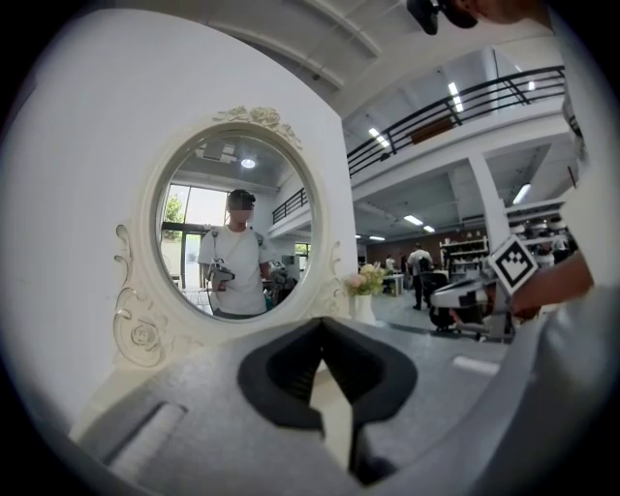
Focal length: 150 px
What is the distance between the camera and the spot at pixel (379, 167) in cm? approx. 233.7 centimetres
What is the distance between the camera and the spot at pixel (267, 181) in cm? approx. 43.4 centimetres
What is the distance between the camera and the spot at pixel (231, 139) in cm? approx. 36.7 centimetres
What is the distance between the camera and the spot at pixel (330, 250) in cm? approx. 50.1 centimetres
What is the distance between the camera and the spot at pixel (347, 296) in cm? approx. 54.9 centimetres
What is the distance between the camera and the spot at pixel (399, 155) in cm? approx. 201.3 centimetres
